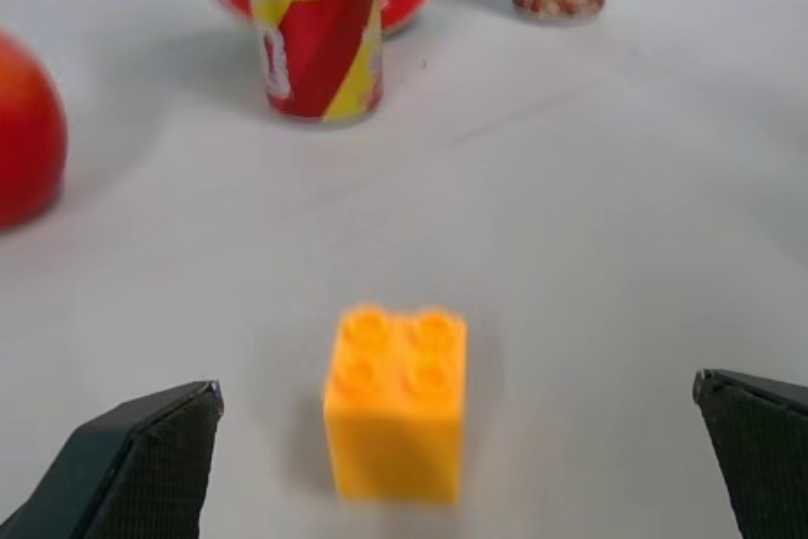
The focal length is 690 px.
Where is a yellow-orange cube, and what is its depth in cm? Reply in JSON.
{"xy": [394, 399], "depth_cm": 15.1}
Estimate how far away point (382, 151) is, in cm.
29.8
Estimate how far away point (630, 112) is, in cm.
32.1
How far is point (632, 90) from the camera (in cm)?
33.5
